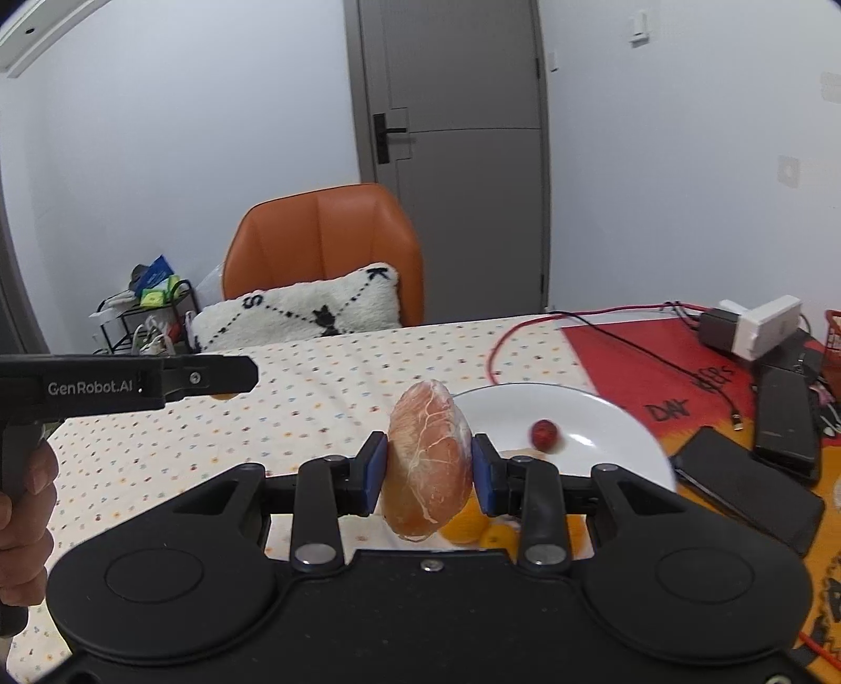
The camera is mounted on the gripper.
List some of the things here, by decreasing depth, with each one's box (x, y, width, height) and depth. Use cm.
- black metal rack: [97, 279, 104, 75], 173.9 cm
- gray door: [360, 0, 188, 323], 148.5 cm
- orange leather chair: [222, 184, 202, 142], 90.0 cm
- white fluffy pillow: [192, 263, 209, 89], 83.1 cm
- red fruit: [530, 419, 30, 33], 30.0 cm
- white plate: [454, 383, 221, 108], 29.6 cm
- orange fruit: [439, 490, 51, 55], 22.8 cm
- orange fruit: [479, 524, 40, 37], 22.1 cm

